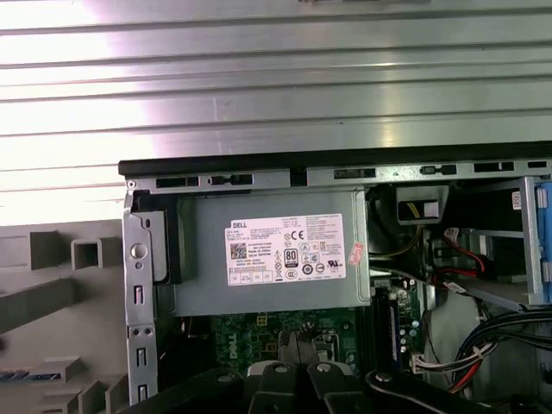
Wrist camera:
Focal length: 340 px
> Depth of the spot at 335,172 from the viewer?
21.6 cm.
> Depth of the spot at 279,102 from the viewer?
38.6 cm.
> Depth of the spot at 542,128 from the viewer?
38.9 cm.
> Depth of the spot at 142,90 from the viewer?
38.3 cm.
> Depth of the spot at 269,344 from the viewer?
35.6 cm.
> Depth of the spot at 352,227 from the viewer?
22.5 cm.
